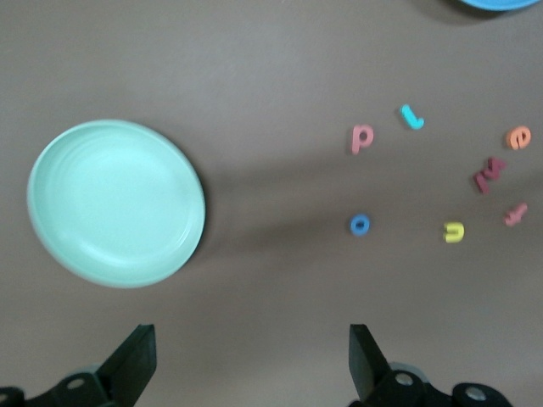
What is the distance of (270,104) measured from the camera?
15.01 inches

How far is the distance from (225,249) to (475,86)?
364mm

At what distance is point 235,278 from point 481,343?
1.248 ft

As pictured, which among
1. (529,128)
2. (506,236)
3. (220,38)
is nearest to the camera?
(220,38)

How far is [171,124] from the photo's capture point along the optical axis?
0.381m

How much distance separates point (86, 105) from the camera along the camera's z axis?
1.217ft

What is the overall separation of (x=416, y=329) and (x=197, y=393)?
33.4 centimetres

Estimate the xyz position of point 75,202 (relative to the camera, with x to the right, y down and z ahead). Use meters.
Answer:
(-0.238, -0.006, 0.391)

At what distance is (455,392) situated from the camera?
3.93 inches

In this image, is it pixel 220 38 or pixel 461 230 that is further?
pixel 461 230

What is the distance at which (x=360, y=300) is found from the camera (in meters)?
0.456

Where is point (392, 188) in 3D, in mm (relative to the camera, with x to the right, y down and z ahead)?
(150, -24, 416)

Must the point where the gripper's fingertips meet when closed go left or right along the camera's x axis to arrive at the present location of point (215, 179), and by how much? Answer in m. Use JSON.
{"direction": "left", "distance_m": 0.060}

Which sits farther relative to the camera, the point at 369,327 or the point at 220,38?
the point at 369,327

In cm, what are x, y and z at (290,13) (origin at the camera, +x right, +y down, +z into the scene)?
(1.8, -21.3, 35.7)

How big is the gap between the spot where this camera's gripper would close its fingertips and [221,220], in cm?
26.1

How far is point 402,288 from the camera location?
1.491ft

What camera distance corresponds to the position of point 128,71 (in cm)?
36.4

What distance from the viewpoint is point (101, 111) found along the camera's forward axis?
37.4 cm

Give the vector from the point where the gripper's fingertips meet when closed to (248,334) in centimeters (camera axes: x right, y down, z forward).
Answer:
(-2.6, 11.7, 29.7)

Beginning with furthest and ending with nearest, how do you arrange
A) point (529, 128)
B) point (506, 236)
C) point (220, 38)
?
1. point (506, 236)
2. point (529, 128)
3. point (220, 38)

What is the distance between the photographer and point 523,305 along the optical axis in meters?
0.473

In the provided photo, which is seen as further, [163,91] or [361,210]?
[361,210]

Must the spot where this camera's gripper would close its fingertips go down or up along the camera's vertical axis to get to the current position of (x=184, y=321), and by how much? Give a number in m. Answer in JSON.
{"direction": "down", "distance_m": 0.095}

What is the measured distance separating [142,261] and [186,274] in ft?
0.186

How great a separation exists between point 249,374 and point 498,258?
0.388m

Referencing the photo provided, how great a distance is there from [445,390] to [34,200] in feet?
2.055
